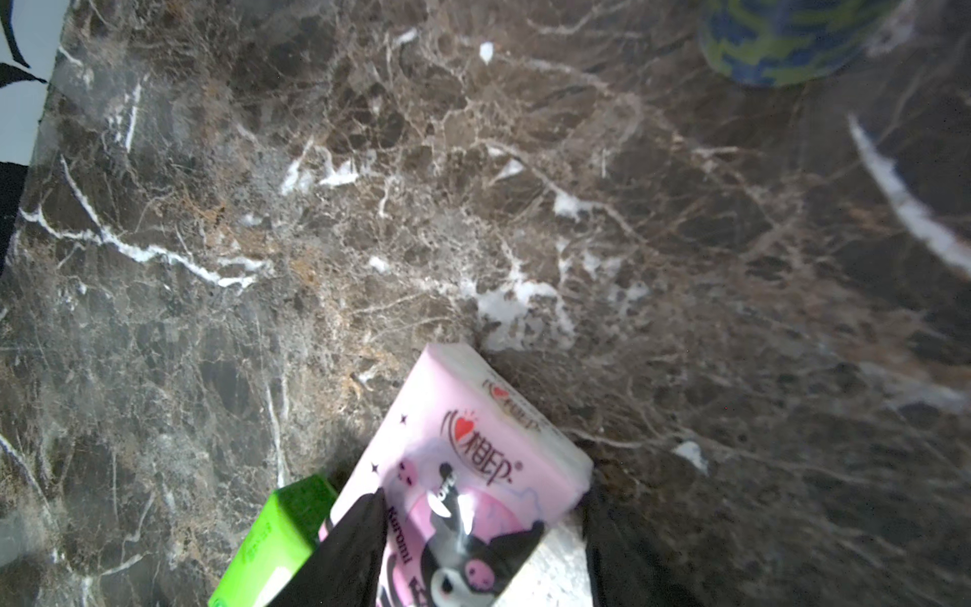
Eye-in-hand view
How much lateral travel brings the tool tip in line with the green pack at (278, 547)? [cm] Say it as you would aloud. Answer: Left by seven centimetres.
From where this photo was taken, how far away is the half-hidden pink pack at (480, 473)? [cm] Say it as you would aloud. Answer: Eight centimetres.
Please tell me the depth of the green pack at (278, 547) as seen from the camera. [cm] Say it as you would aloud. Answer: Eleven centimetres.
which direction should the robot hand go, and how much, to face the half-hidden pink pack at (480, 473) straight on
[cm] Say it as you would aloud. Answer: Left by zero centimetres, up by two centimetres.
